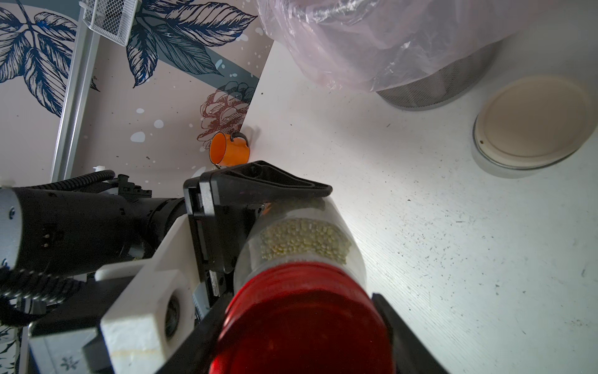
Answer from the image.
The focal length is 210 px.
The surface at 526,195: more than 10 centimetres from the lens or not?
yes
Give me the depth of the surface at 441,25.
about 16.1 centimetres
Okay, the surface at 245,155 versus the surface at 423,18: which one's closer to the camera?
the surface at 423,18
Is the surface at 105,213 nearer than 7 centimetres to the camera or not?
no
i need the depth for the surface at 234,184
about 14.3 centimetres
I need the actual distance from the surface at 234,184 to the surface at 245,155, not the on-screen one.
about 49.7 centimetres
